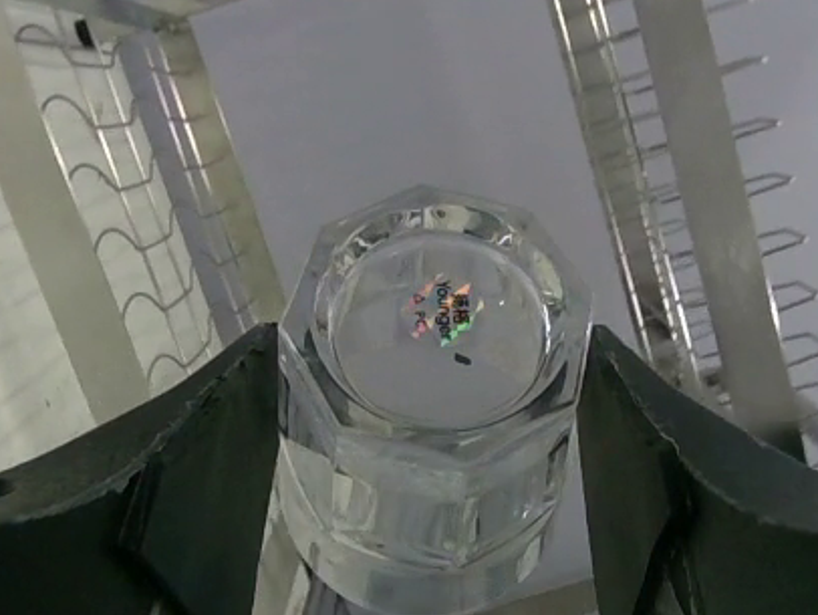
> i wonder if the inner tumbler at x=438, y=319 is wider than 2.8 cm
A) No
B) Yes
B
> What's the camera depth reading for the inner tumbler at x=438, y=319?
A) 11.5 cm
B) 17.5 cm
A
